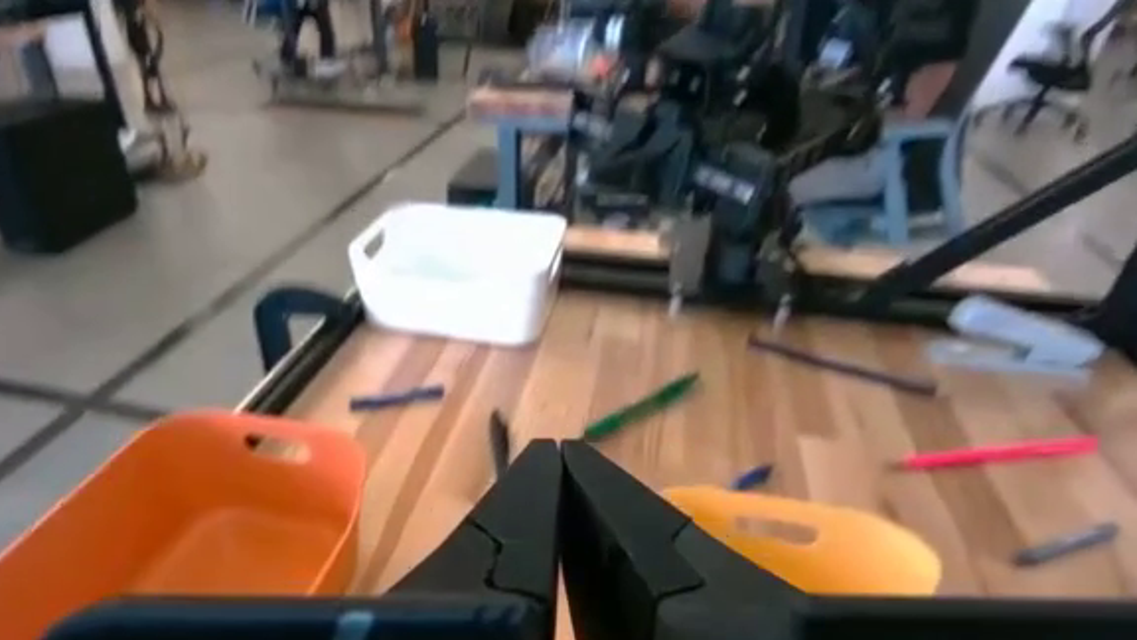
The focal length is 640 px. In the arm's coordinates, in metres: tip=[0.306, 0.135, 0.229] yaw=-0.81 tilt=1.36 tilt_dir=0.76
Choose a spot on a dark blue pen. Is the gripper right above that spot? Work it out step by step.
Dark blue pen: at (423, 394)
Going straight down, the gripper lands: below the image
Gap right in the image ≈ -0.087 m
Gap up in the image ≈ 0.366 m
Image right, in the arm's axes = (cos(yaw), sin(yaw)) = (cos(-0.81), sin(-0.81)) = (0.689, -0.724)
Image up, in the arm's axes = (-sin(yaw), cos(yaw)) = (0.724, 0.689)
Move = gap right * image right + gap up * image up = -0.087 * (0.689, -0.724) + 0.366 * (0.724, 0.689) = (0.205, 0.315) m
Goal = tip + move = (0.306, 0.135) + (0.205, 0.315) = (0.511, 0.450) m
Length of the move = sqrt(0.205^2 + 0.315^2) = 0.376 m
Lined up (within 0.02 m)? 0.376 >= 0.02, so no
